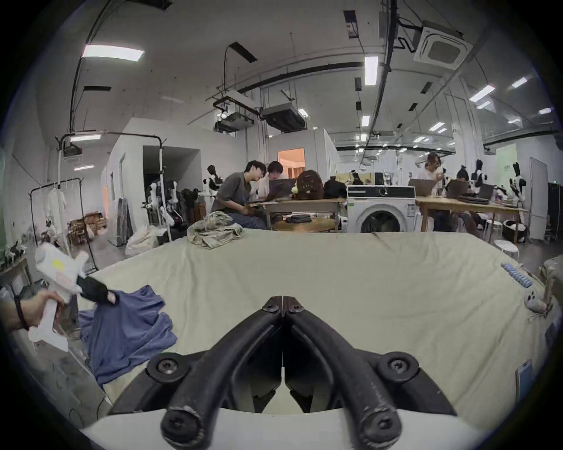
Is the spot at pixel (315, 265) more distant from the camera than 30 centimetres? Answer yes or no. yes
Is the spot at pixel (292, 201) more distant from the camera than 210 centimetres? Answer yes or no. no
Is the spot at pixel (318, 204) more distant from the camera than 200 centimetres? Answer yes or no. no
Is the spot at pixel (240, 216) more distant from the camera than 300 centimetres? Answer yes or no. no
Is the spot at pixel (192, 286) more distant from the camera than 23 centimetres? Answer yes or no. yes
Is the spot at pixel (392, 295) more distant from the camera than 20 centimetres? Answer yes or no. yes
